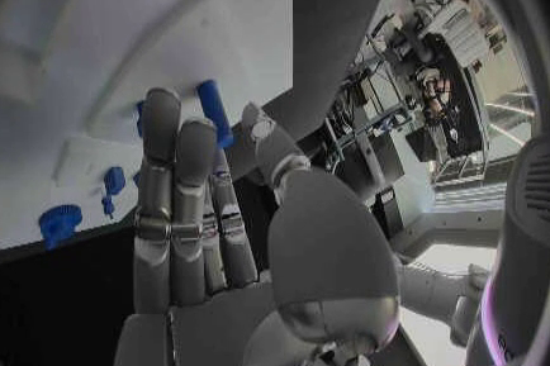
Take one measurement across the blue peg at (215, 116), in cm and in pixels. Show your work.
Physical size ≈ 4.7 cm
Opposite edges: (204, 81), (226, 147)
Apparent size = √((226 - 204)² + (147 - 81)²) = 70 px
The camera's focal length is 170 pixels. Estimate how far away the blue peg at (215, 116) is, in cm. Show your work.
Depth = focal length · physical size / apparent size = 170 · 4.7 / 70 = 11.4 cm
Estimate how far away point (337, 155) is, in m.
1.144
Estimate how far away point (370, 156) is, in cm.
110.9
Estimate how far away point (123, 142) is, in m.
0.122
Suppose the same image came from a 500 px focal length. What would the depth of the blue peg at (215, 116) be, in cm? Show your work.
Depth = focal length · physical size / apparent size = 500 · 4.7 / 70 = 33.6 cm
